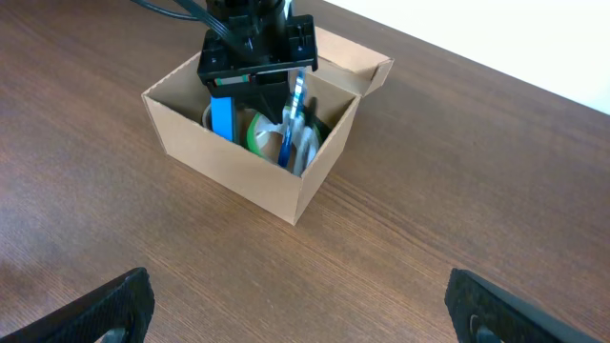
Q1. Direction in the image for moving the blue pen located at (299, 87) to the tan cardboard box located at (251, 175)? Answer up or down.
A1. down

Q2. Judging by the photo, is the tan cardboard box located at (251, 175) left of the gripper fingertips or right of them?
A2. left

